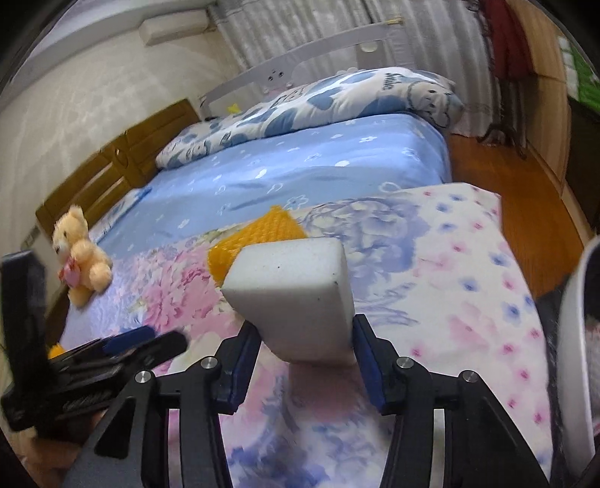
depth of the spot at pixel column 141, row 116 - 1.54 m
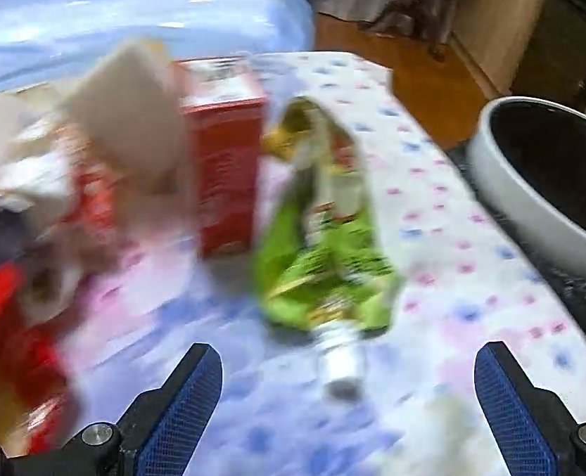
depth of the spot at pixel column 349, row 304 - 0.19 m
